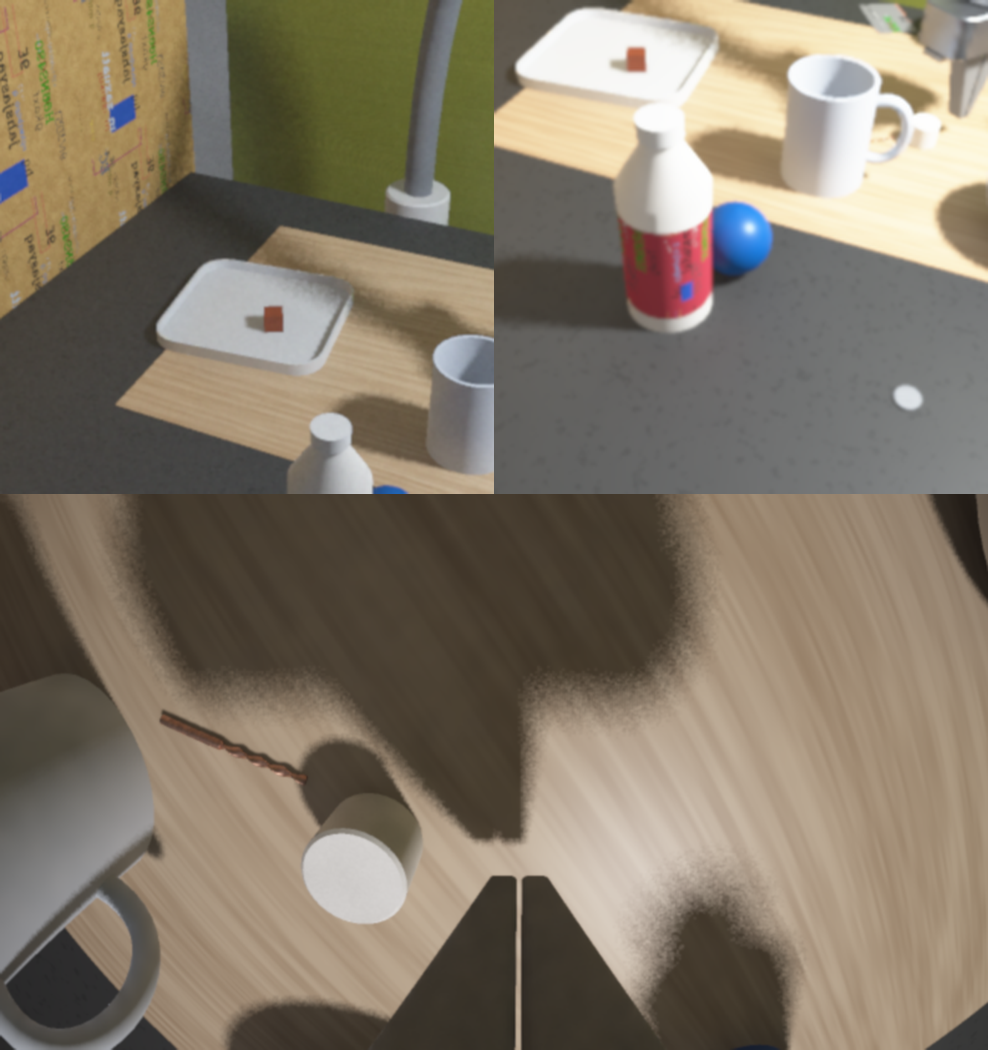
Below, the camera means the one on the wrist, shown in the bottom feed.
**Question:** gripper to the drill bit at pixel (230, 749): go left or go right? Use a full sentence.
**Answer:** In this image, the drill bit at pixel (230, 749) sits on the gripper's left.

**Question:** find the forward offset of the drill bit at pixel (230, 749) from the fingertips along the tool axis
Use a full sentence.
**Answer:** To be level with the drill bit at pixel (230, 749), the gripper must still advance 0.8 in.

